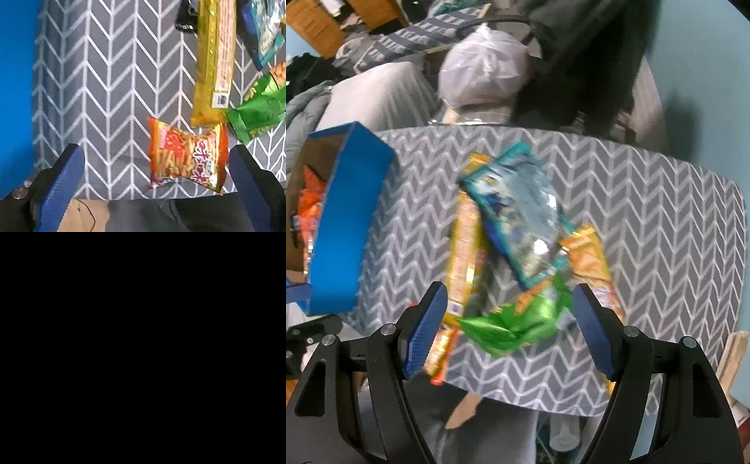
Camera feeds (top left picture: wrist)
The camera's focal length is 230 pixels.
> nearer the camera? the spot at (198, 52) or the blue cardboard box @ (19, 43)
the blue cardboard box @ (19, 43)
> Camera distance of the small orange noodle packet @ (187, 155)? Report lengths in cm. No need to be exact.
around 22 cm
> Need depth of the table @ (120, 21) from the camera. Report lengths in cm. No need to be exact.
around 24 cm
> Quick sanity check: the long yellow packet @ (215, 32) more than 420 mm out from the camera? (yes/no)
no
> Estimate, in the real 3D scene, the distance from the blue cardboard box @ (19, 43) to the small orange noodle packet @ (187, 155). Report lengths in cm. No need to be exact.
around 19 cm
